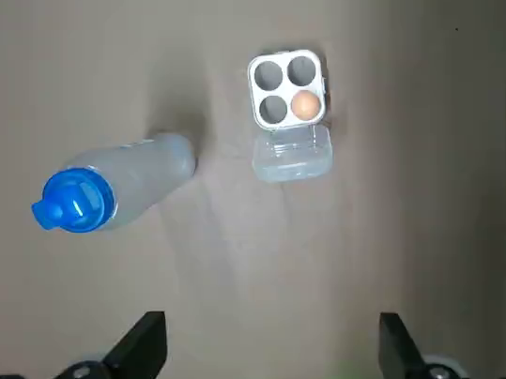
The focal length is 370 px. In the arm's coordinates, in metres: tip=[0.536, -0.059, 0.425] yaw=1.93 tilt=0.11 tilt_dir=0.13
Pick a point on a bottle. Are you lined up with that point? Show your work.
Bottle: pixel (106, 186)
Spot straight below the gripper: (300, 168)
Offset right in the image ≈ -0.178 m
Offset up in the image ≈ 0.020 m (measured in the arm's xy plane; from this camera angle, the point appears below the landing spot)
Image right, in the arm's axes = (cos(yaw), sin(yaw)) = (cos(1.93), sin(1.93)) = (-0.352, 0.936)
Image up, in the arm's axes = (-sin(yaw), cos(yaw)) = (-0.936, -0.352)
Move = offset right × image right + offset up × image up = -0.178 × (-0.352, 0.936) + 0.020 × (-0.936, -0.352) = (0.044, -0.174) m
New position = tip + move = (0.536, -0.059) + (0.044, -0.174) = (0.580, -0.233) m
Distance to move = √(0.044² + (-0.174)²) = 0.179 m
Lined up (within 0.02 m)? 0.179 ≥ 0.02, so no
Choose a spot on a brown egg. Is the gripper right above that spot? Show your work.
Brown egg: pixel (304, 103)
Spot straight below the gripper: (300, 168)
Offset right in the image ≈ 0.007 m
Offset up in the image ≈ 0.097 m
Image right, in the arm's axes = (cos(yaw), sin(yaw)) = (cos(1.93), sin(1.93)) = (-0.352, 0.936)
Image up, in the arm's axes = (-sin(yaw), cos(yaw)) = (-0.936, -0.352)
Move = offset right × image right + offset up × image up = 0.007 × (-0.352, 0.936) + 0.097 × (-0.936, -0.352) = (-0.093, -0.028) m
New position = tip + move = (0.536, -0.059) + (-0.093, -0.028) = (0.443, -0.087) m
Distance to move = √((-0.093)² + (-0.028)²) = 0.097 m
Lined up (within 0.02 m)? 0.097 ≥ 0.02, so no
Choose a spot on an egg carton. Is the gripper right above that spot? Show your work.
Egg carton: pixel (277, 75)
Spot straight below the gripper: (300, 168)
Offset right in the image ≈ -0.032 m
Offset up in the image ≈ 0.137 m
Image right, in the arm's axes = (cos(yaw), sin(yaw)) = (cos(1.93), sin(1.93)) = (-0.352, 0.936)
Image up, in the arm's axes = (-sin(yaw), cos(yaw)) = (-0.936, -0.352)
Move = offset right × image right + offset up × image up = -0.032 × (-0.352, 0.936) + 0.137 × (-0.936, -0.352) = (-0.117, -0.078) m
New position = tip + move = (0.536, -0.059) + (-0.117, -0.078) = (0.419, -0.137) m
Distance to move = √((-0.117)² + (-0.078)²) = 0.141 m
Lined up (within 0.02 m)? 0.141 ≥ 0.02, so no
